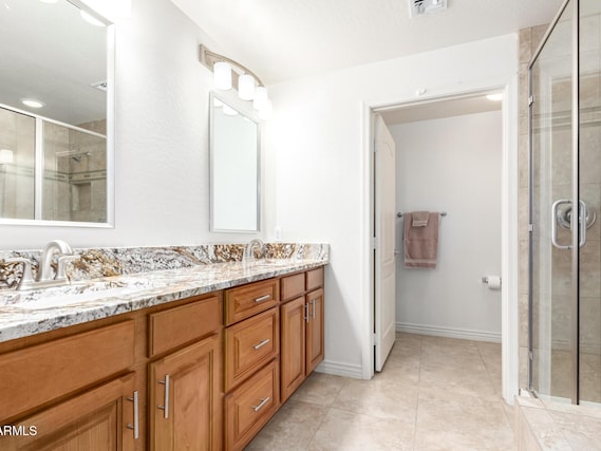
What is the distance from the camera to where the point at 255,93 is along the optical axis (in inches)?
86.8

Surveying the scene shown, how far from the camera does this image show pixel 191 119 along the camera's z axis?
188cm

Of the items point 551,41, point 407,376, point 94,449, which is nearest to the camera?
point 94,449

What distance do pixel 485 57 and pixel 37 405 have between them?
105 inches

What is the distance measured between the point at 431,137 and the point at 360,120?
4.48 ft

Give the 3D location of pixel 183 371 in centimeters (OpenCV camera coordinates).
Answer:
(-38, 47, 103)

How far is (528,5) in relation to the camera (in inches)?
69.5

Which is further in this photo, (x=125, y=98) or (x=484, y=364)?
(x=484, y=364)

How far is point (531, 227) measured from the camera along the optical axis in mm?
1970

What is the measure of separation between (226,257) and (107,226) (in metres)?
0.82

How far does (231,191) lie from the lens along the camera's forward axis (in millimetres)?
2245

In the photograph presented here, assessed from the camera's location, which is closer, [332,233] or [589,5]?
[589,5]

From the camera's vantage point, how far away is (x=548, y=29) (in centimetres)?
180

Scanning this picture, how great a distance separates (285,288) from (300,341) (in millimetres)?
421

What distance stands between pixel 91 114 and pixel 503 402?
2.70m

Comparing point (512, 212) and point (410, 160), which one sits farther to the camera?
point (410, 160)

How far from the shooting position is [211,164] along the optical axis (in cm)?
203

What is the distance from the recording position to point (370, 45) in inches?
84.1

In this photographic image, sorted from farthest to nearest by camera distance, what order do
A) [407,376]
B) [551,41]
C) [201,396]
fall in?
1. [407,376]
2. [551,41]
3. [201,396]

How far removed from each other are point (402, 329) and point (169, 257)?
8.74ft

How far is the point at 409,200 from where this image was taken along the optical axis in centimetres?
342

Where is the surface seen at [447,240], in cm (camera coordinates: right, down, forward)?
(152, 15, 328)

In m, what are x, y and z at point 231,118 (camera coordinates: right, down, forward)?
(-0.49, -0.76, 2.26)
